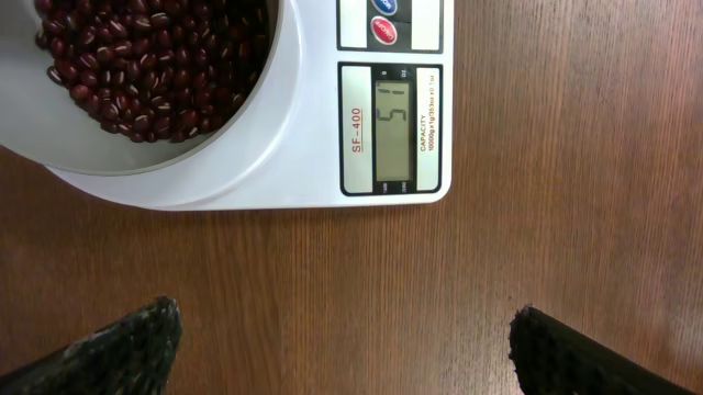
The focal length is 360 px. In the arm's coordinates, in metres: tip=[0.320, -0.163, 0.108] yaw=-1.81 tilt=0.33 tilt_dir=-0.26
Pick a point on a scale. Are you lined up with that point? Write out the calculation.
Scale: pixel (335, 142)
Spot straight below the gripper: (349, 230)
Error right in the image ≈ -0.007 m
Error up in the image ≈ 0.052 m
Image right, in the arm's axes = (cos(yaw), sin(yaw)) = (cos(-1.81), sin(-1.81)) = (-0.237, -0.972)
Image up, in the arm's axes = (-sin(yaw), cos(yaw)) = (0.972, -0.237)
Move = error right · image right + error up · image up = -0.007 · (-0.237, -0.972) + 0.052 · (0.972, -0.237) = (0.052, -0.006) m
New position = tip + move = (0.320, -0.163) + (0.052, -0.006) = (0.372, -0.169) m
Distance to move = √(0.052² + (-0.006)²) = 0.052 m
Lined up (within 0.02 m)? 0.052 ≥ 0.02, so no
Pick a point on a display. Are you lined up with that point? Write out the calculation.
Display: pixel (393, 165)
Spot straight below the gripper: (349, 230)
Error right in the image ≈ 0.024 m
Error up in the image ≈ 0.040 m
Image right, in the arm's axes = (cos(yaw), sin(yaw)) = (cos(-1.81), sin(-1.81)) = (-0.237, -0.972)
Image up, in the arm's axes = (-sin(yaw), cos(yaw)) = (0.972, -0.237)
Move = error right · image right + error up · image up = 0.024 · (-0.237, -0.972) + 0.040 · (0.972, -0.237) = (0.033, -0.033) m
New position = tip + move = (0.320, -0.163) + (0.033, -0.033) = (0.353, -0.196) m
Distance to move = √(0.033² + (-0.033)²) = 0.047 m
Lined up (within 0.02 m)? 0.047 ≥ 0.02, so no
